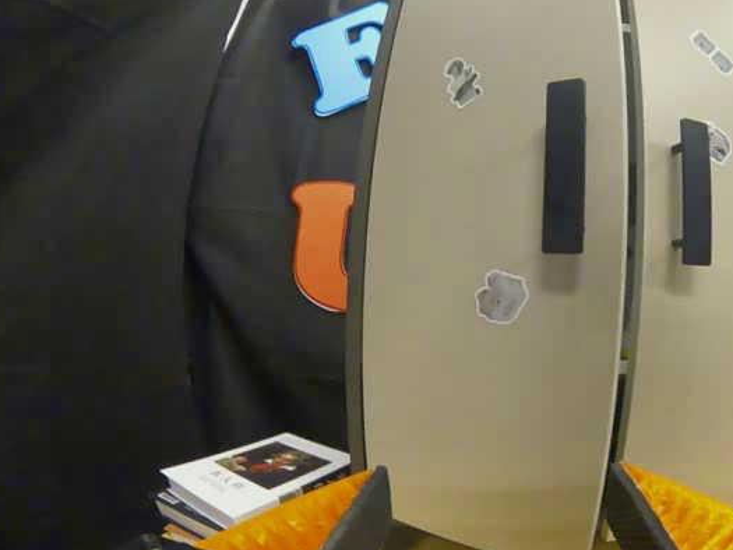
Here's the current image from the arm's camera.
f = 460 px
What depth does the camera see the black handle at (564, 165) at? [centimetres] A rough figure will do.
Close to 29 cm.
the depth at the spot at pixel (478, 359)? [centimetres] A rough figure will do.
Looks like 35 cm.
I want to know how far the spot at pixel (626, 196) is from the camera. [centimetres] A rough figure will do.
The depth is 27 cm.
